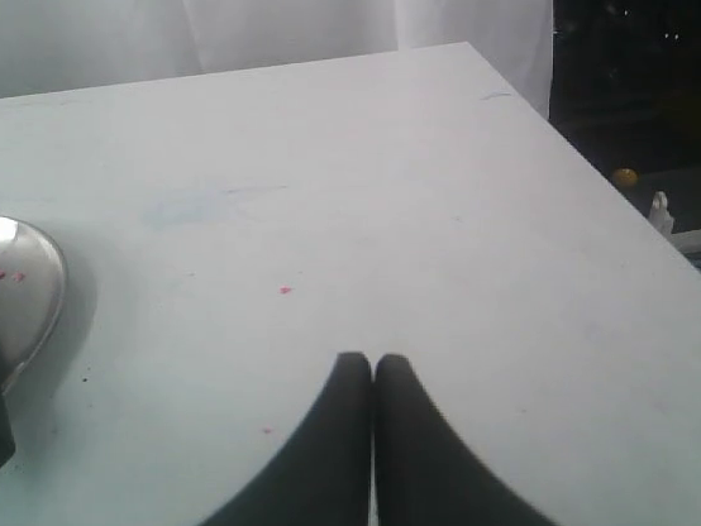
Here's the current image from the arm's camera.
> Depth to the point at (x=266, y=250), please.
0.421 meters
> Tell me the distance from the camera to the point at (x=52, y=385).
0.350 meters
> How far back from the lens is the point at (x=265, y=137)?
0.551 meters
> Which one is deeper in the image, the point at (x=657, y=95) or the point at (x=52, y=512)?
the point at (x=657, y=95)
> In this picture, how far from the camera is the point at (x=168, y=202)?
0.479 meters
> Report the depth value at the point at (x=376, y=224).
0.434 meters
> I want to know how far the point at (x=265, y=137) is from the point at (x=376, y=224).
0.173 meters
